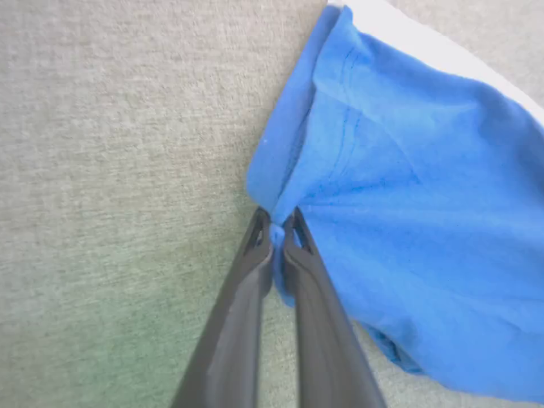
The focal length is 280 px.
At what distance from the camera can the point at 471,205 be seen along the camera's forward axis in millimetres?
140

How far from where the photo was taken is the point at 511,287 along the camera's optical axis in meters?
0.141

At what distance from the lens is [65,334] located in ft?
0.310

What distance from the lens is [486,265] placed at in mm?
137

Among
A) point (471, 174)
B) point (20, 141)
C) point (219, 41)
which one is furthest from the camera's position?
point (471, 174)

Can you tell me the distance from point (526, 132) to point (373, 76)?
0.089 m

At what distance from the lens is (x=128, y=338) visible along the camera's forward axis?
100 millimetres

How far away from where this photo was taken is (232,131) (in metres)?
0.118

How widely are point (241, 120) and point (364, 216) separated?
0.068 m

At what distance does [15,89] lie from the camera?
96 mm

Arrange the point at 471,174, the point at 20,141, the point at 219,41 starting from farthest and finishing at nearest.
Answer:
the point at 471,174
the point at 219,41
the point at 20,141

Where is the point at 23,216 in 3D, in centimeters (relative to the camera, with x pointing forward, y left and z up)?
(9.4, 8.8, -0.5)

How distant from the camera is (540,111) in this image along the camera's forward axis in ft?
0.603

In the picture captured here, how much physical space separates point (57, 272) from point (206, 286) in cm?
5.2

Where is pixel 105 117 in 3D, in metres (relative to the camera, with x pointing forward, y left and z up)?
(0.104, 0.065, 0.034)

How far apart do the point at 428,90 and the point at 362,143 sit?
59mm

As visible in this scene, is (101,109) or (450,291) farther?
(450,291)

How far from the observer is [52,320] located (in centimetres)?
9.4

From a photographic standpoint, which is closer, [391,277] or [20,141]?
[20,141]

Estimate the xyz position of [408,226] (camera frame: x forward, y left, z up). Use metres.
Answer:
(0.127, -0.062, -0.010)

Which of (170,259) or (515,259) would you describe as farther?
(515,259)

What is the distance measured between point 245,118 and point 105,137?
5.6cm

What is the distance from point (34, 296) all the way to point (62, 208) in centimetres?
3.2
